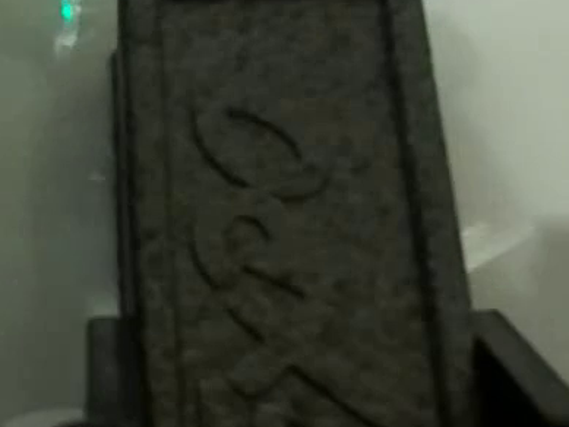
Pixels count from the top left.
shallower of the point at 304,8 and the point at 152,342:
The point at 152,342
closer: the point at 84,111 or the point at 179,354:
The point at 179,354
the point at 249,256 depth:
15 centimeters
viewer distance to the point at 261,345:
15 centimeters
